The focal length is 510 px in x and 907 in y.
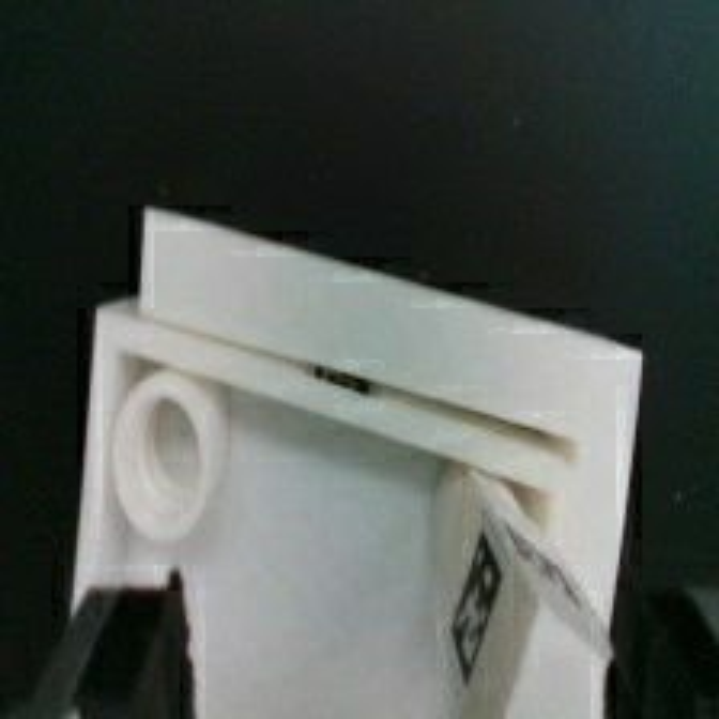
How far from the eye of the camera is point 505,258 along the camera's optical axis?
199 millimetres

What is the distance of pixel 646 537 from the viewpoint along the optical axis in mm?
209

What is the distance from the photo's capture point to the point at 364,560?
202 mm

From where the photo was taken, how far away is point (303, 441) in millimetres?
197

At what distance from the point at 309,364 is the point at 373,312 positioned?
0.080ft

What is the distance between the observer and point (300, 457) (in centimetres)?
19.8

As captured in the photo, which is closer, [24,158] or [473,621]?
[473,621]

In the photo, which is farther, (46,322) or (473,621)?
(46,322)

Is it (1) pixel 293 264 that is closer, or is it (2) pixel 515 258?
(1) pixel 293 264

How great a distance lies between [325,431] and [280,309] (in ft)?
0.132

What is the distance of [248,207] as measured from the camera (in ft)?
0.638

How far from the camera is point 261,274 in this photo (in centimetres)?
16.8

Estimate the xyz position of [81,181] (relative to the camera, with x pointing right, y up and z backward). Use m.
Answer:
(-0.106, 0.036, -0.191)

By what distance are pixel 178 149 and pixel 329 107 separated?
0.058 meters

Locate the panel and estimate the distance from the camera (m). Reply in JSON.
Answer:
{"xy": [354, 370], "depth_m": 0.171}

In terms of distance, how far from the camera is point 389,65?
0.193 metres

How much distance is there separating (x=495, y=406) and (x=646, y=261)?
0.078 m

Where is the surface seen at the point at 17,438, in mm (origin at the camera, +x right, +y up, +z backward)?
(-134, -18, -197)
